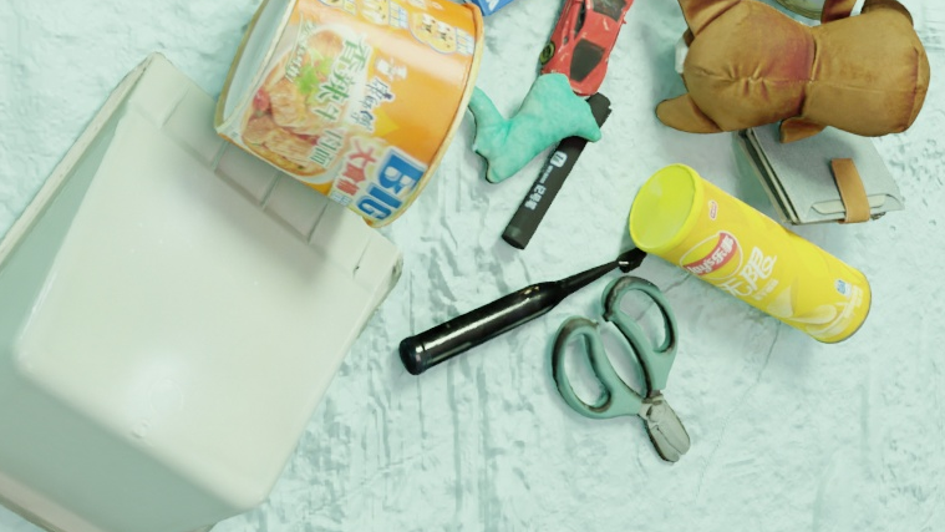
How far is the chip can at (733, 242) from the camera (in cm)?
90.2
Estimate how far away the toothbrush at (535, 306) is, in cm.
82.0
